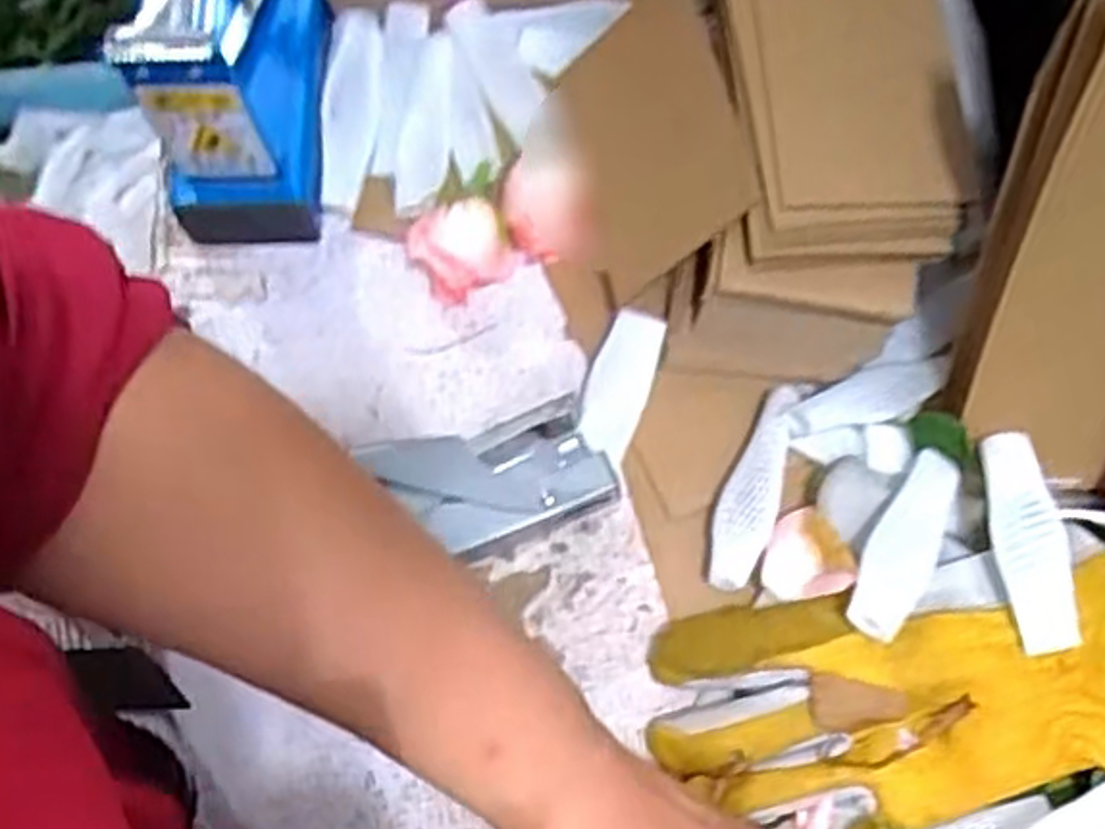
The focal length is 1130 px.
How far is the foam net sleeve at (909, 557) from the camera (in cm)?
45.6
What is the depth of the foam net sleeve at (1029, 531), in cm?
45.4
